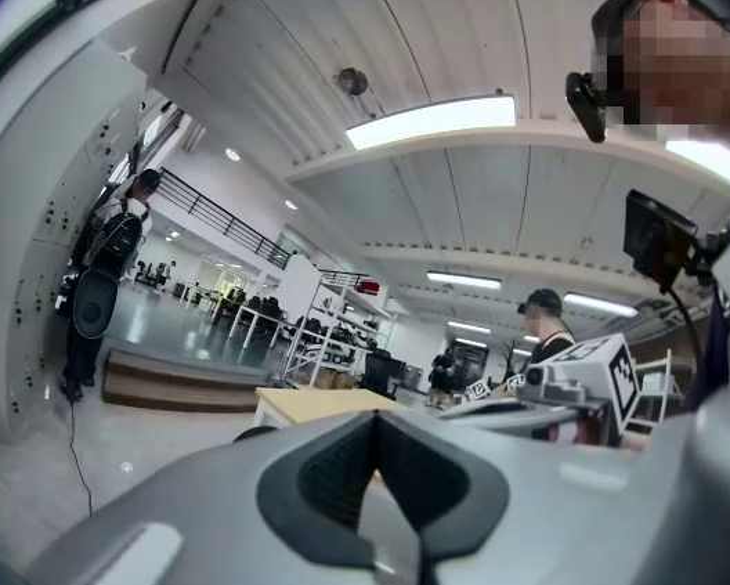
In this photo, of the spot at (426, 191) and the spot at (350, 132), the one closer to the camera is the spot at (350, 132).
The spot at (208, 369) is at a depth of 1.89 m.
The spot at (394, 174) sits 2.14 m from the camera.
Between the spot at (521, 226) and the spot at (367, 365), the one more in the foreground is the spot at (521, 226).
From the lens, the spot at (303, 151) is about 2.20 m away.
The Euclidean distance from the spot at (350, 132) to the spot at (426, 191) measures 1.15 m.
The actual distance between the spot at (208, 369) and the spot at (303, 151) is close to 2.71 m.
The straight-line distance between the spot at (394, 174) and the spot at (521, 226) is 1.61 m.
